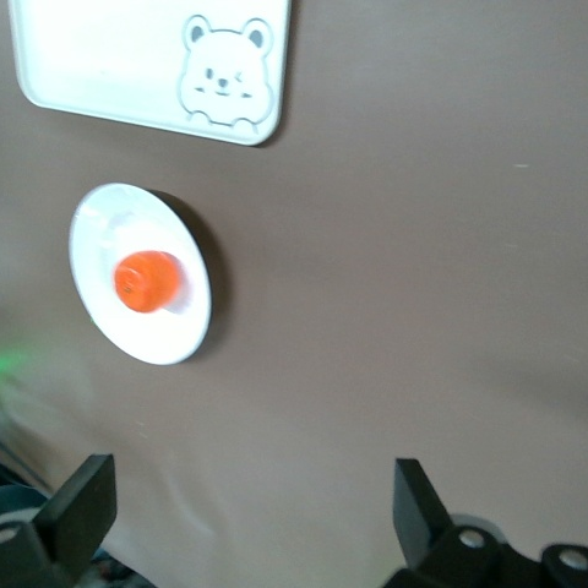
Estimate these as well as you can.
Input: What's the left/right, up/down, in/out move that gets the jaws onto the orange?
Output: left: 14.7 cm; up: 3.5 cm; forward: 37.9 cm
